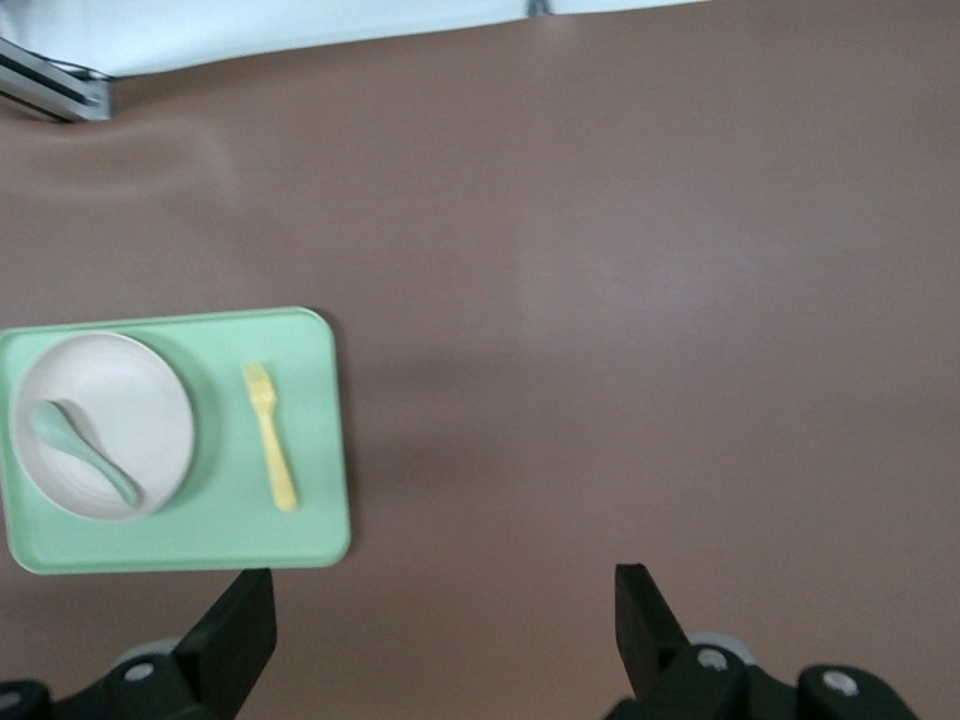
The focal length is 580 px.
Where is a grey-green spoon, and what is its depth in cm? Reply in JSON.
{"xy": [83, 450], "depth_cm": 60.1}
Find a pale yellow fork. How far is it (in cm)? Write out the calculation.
Location: (270, 435)
Opposite edges: (254, 361), (290, 512)
Apparent span = sqrt((290 - 254)^2 + (512 - 361)^2) = 155 px
Actual span: about 15.9 cm
Depth = focal length * actual span / apparent span = 580 * 15.9 / 155 = 59.5 cm
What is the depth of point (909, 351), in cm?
53.7
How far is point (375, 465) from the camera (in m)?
0.594
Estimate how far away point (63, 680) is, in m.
0.644
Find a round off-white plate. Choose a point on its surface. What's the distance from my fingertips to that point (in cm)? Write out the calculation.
Where the fingertips would meet: at (445, 573), depth: about 16.4 cm
Round off-white plate: at (143, 405), depth: about 60.4 cm
Ahead = object depth - fingertip depth = 60.4 - 16.4 = 44.0 cm
Right of the fingertips: about -34.6 cm
Down from the fingertips: about -1.4 cm
Distance = sqrt(ahead^2 + right^2 + down^2) = sqrt(44.0^2 + (-34.6)^2 + (-1.4)^2) = 56.0 cm
